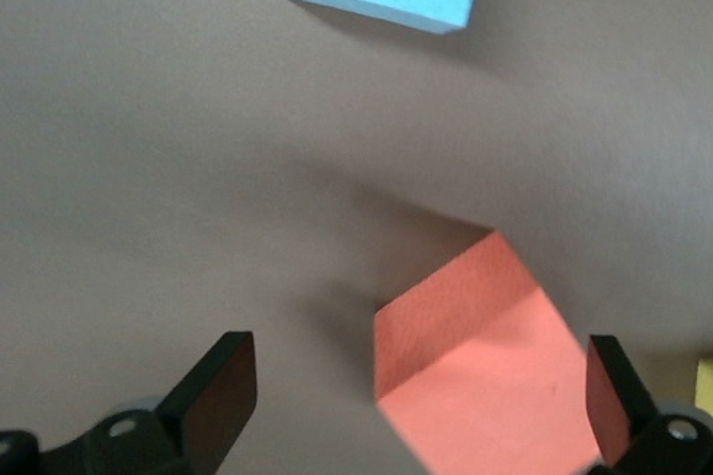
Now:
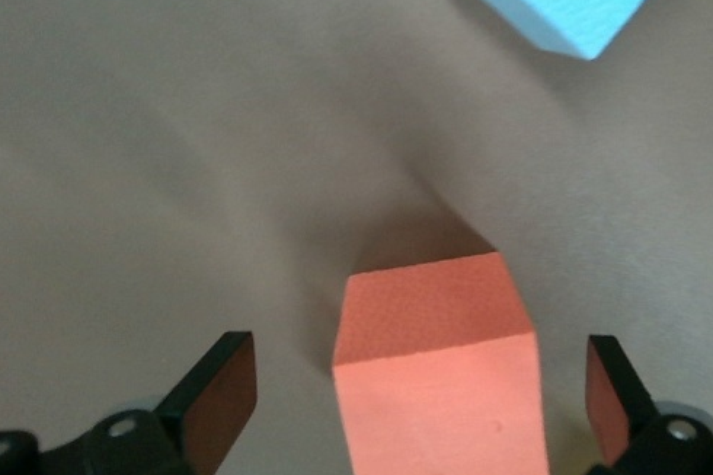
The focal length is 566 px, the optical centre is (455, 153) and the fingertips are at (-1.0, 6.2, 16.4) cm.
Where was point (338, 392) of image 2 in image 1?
[392, 422]
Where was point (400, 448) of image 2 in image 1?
[474, 445]
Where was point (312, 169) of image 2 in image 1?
[295, 235]
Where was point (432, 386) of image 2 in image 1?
[474, 379]
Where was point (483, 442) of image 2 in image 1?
[547, 407]
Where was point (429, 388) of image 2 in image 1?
[472, 382]
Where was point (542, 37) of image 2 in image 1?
[425, 24]
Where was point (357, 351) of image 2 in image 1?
[394, 378]
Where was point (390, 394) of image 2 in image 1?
[441, 403]
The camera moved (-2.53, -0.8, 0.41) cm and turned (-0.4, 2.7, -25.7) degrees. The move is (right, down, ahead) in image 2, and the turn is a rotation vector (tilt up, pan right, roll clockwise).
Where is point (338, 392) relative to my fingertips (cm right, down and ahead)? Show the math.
In image 1: (392, 422)
Lens distortion: small
Corrected for the turn = (392, 422) rotated by (0.4, -2.7, 25.7) degrees = (255, 360)
Disparity in x = 255 - 338 = -83 px
Pixels from centre = 255 - 455 = -200 px
Depth = (focal length · move right - pixels from centre · move ahead) / disparity = (566 · (-2.53) - (-200) · 0.41) / (-83) = (-1431.98 - (-82)) / (-83) = -1349.98 / (-83) = 16.3 cm
Right of the camera = (x - centre x) · depth / focal length = (338 - 455) · 16.3 / 566 = -3.4 cm
Down from the camera = (y - centre y) · depth / focal length = (392 - 153) · 16.3 / 566 = 6.9 cm
From the fingertips = (right, down, depth) - fingertips = (-3.4, 6.9, 16.3) - (-1.0, 6.2, 16.4) = (-2.4, 0.7, -0.1) cm
Between the fingers? maybe
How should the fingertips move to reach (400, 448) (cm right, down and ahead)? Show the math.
In image 1: (474, 445)
Lens distortion: small
Corrected for the turn = (474, 445) rotated by (0.4, -2.7, 25.7) degrees = (320, 415)
Disparity in x = 320 - 400 = -80 px
Pixels from centre = 320 - 455 = -135 px
Depth = (focal length · move right - pixels from centre · move ahead) / disparity = (566 · (-2.53) - (-135) · 0.41) / (-80) = (-1431.98 - (-55.35)) / (-80) = -1376.63 / (-80) = 17.2 cm
Right of the camera = (x - centre x) · depth / focal length = (400 - 455) · 17.2 / 566 = -1.7 cm
Down from the camera = (y - centre y) · depth / focal length = (448 - 153) · 17.2 / 566 = 9.0 cm
From the fingertips = (right, down, depth) - fingertips = (-1.7, 9.0, 17.2) - (-1.0, 6.2, 16.4) = (-0.7, 2.8, 0.8) cm
Between the fingers? no
